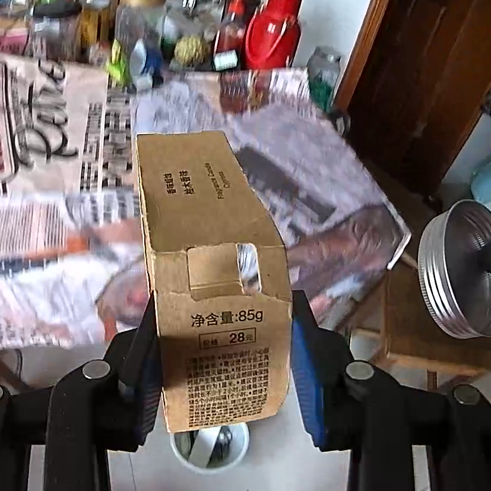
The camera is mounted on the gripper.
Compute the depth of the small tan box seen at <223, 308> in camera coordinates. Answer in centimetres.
I'd estimate 9.7 centimetres.
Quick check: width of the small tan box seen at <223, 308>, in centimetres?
It's about 3.9 centimetres across.
